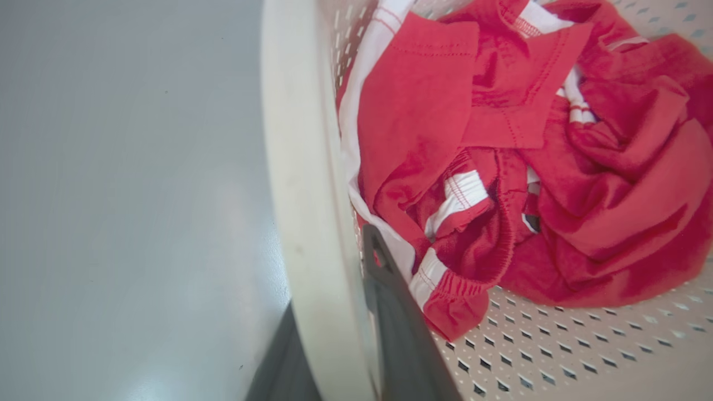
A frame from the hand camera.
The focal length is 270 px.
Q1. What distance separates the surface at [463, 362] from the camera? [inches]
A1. 6.6 inches

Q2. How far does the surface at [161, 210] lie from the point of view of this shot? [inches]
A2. 8.0 inches

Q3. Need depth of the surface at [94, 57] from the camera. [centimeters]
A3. 18.3 centimeters

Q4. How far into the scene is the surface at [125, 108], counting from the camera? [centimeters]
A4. 19.1 centimeters

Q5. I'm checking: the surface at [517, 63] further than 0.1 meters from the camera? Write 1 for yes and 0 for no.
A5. 1

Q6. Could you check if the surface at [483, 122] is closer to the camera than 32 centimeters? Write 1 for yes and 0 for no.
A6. 1

